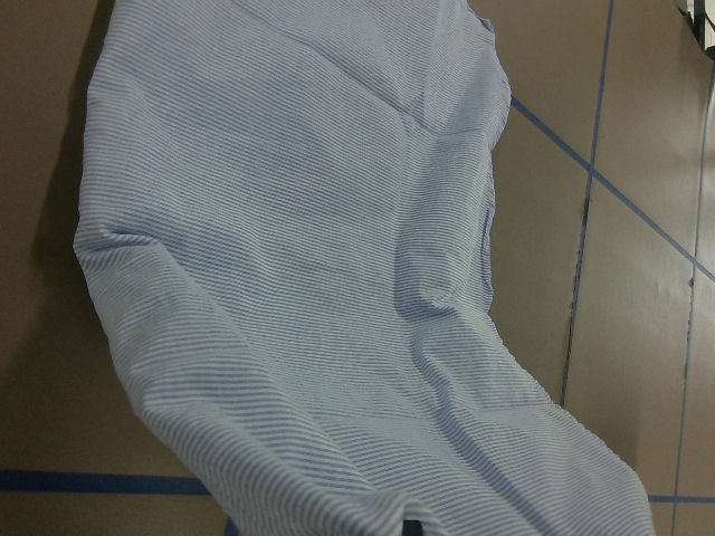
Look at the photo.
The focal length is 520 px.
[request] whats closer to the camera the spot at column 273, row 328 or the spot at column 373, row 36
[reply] the spot at column 273, row 328
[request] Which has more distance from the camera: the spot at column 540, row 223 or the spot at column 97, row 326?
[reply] the spot at column 540, row 223
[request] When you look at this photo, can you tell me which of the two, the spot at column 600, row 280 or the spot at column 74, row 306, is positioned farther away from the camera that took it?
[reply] the spot at column 600, row 280
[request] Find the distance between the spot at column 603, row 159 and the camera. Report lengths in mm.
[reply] about 683 millimetres
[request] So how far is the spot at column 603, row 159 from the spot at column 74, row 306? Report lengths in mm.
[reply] about 647 millimetres
